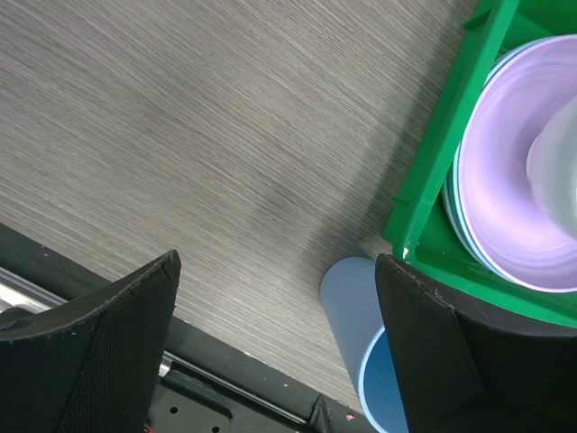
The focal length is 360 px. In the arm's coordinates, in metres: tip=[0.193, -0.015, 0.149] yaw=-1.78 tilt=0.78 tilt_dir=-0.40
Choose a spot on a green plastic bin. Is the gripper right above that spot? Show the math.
Green plastic bin: at (508, 18)
Spot straight below the gripper: (251, 221)
Gap right in the picture ≈ 0.165 m
Gap up in the picture ≈ 0.139 m
Picture right, in the arm's axes = (cos(yaw), sin(yaw)) = (cos(-1.78), sin(-1.78)) = (-0.208, -0.978)
Picture up, in the arm's axes = (-sin(yaw), cos(yaw)) = (0.978, -0.208)
Move = gap right * picture right + gap up * picture up = 0.165 * (-0.208, -0.978) + 0.139 * (0.978, -0.208) = (0.102, -0.190) m
Target = tip + move = (0.193, -0.015) + (0.102, -0.190) = (0.295, -0.205) m
Length of the move = sqrt(0.102^2 + (-0.190)^2) = 0.216 m
Lined up (within 0.02 m)? 0.216 >= 0.02, so no
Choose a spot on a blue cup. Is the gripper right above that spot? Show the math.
Blue cup: at (349, 299)
Spot straight below the gripper: (251, 221)
Gap right in the picture ≈ 0.056 m
Gap up in the picture ≈ -0.044 m
Picture right, in the arm's axes = (cos(yaw), sin(yaw)) = (cos(-1.78), sin(-1.78)) = (-0.208, -0.978)
Picture up, in the arm's axes = (-sin(yaw), cos(yaw)) = (0.978, -0.208)
Move = gap right * picture right + gap up * picture up = 0.056 * (-0.208, -0.978) + (-0.044) * (0.978, -0.208) = (-0.055, -0.046) m
Target = tip + move = (0.193, -0.015) + (-0.055, -0.046) = (0.138, -0.061) m
Length of the move = sqrt((-0.055)^2 + (-0.046)^2) = 0.072 m
Lined up (within 0.02 m)? 0.072 >= 0.02, so no
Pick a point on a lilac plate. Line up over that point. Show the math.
Lilac plate: at (514, 234)
Spot straight below the gripper: (251, 221)
Gap right in the picture ≈ 0.221 m
Gap up in the picture ≈ -0.014 m
Picture right, in the arm's axes = (cos(yaw), sin(yaw)) = (cos(-1.78), sin(-1.78)) = (-0.208, -0.978)
Picture up, in the arm's axes = (-sin(yaw), cos(yaw)) = (0.978, -0.208)
Move = gap right * picture right + gap up * picture up = 0.221 * (-0.208, -0.978) + (-0.014) * (0.978, -0.208) = (-0.060, -0.213) m
Target = tip + move = (0.193, -0.015) + (-0.060, -0.213) = (0.133, -0.228) m
Length of the move = sqrt((-0.060)^2 + (-0.213)^2) = 0.221 m
Lined up to begin with (within 0.02 m)? 0.221 >= 0.02, so no
